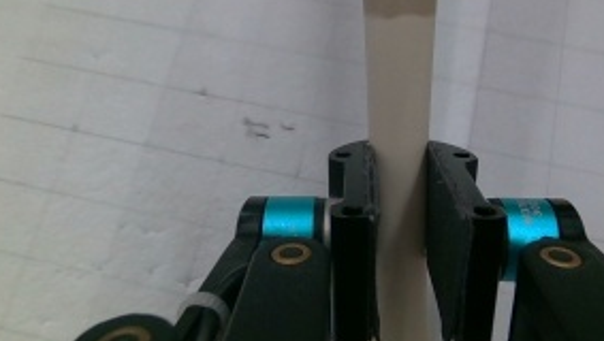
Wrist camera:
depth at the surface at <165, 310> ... 0.13 meters
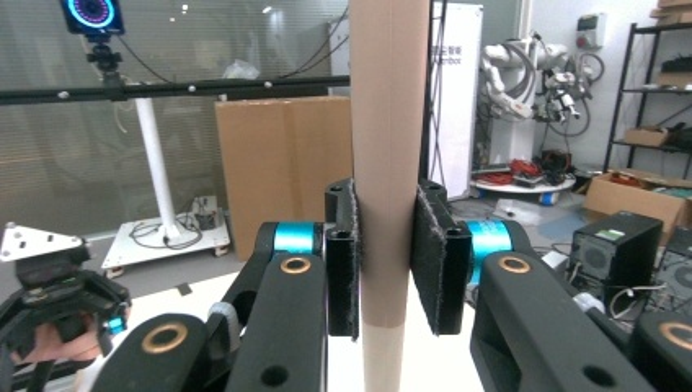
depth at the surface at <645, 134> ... 2.41 meters
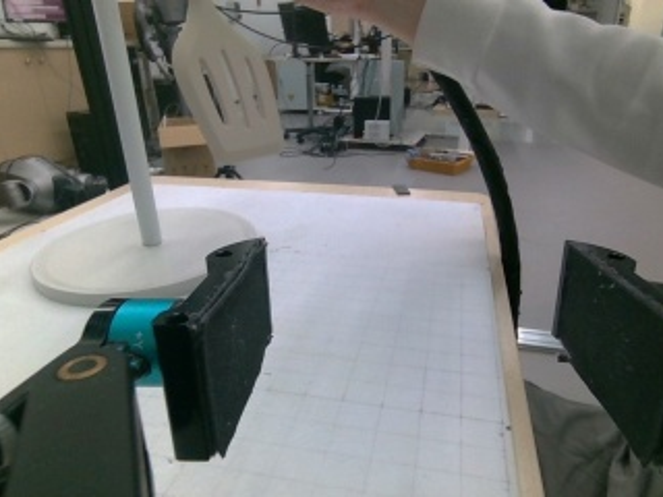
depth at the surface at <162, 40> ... 3.40 meters
